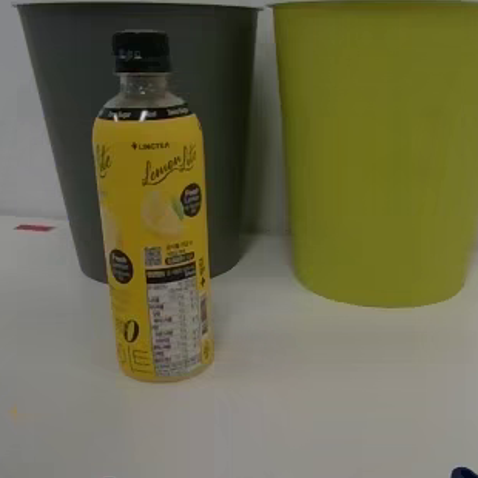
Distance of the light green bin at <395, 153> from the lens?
44.1 centimeters.
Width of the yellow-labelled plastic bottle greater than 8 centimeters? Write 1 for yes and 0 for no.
0
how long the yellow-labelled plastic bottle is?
20.3 centimeters.
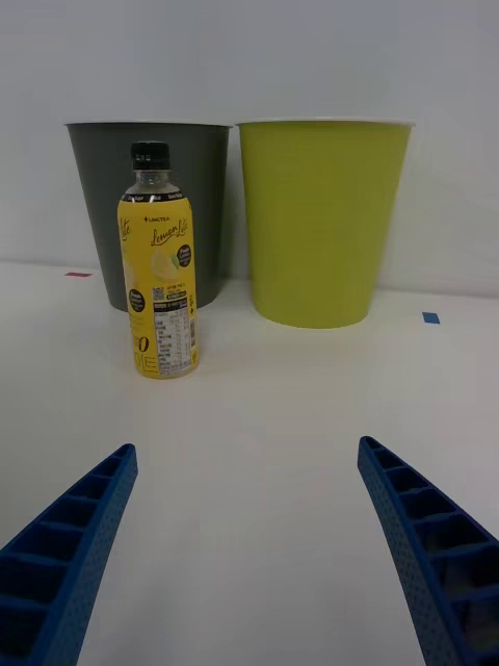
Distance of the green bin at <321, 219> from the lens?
43.8 centimeters.
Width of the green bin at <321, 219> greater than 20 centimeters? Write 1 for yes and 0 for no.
0
